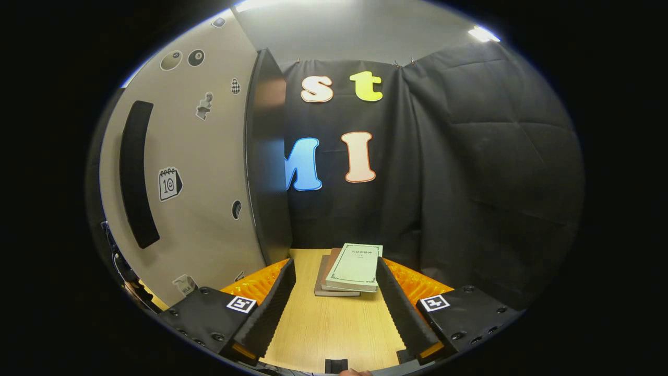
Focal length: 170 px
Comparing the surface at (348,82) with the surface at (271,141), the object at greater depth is the surface at (348,82).
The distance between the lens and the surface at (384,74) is 72.4 centimeters.
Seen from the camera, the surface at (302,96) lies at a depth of 76.6 centimeters.
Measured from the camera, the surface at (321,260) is 69.0 centimeters away.
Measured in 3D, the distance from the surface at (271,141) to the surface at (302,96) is 49.0 centimeters.
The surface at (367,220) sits 81.9 centimeters from the camera.
